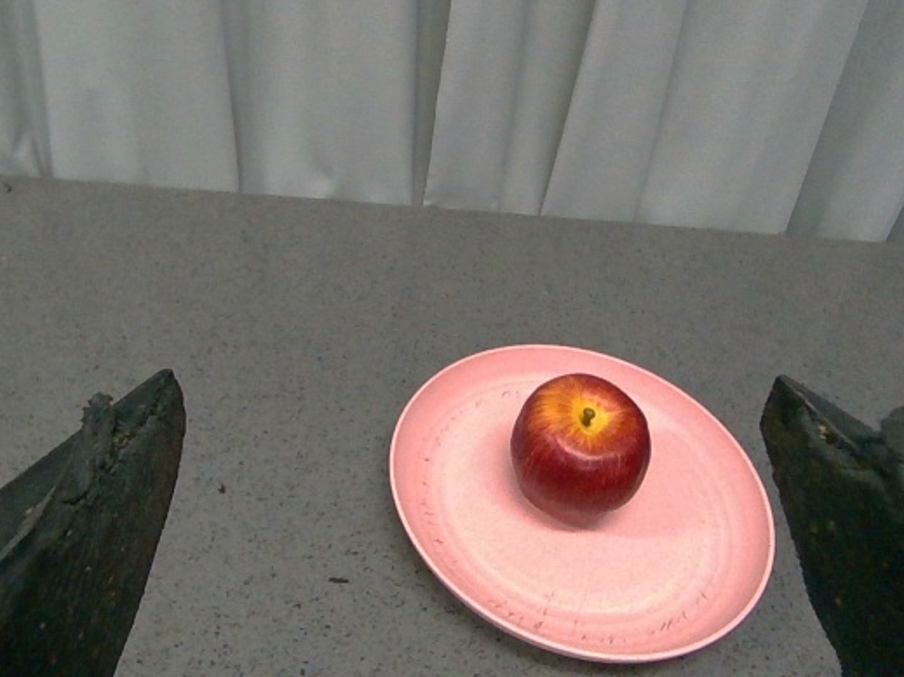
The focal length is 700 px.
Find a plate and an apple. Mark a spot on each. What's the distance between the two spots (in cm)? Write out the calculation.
Plate: pixel (650, 585), depth ≈ 38.2 cm
Apple: pixel (580, 442), depth ≈ 38.0 cm
Gap across the image ≈ 8.9 cm
Depth gap = 38.2 − 38.0 = 0.2 cm
Total distance = √(gap across the image² + depth gap²) = √(8.9² + 0.2²) = 8.9 cm
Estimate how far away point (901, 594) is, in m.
0.07
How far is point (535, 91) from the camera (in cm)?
68.5
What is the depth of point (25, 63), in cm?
71.2
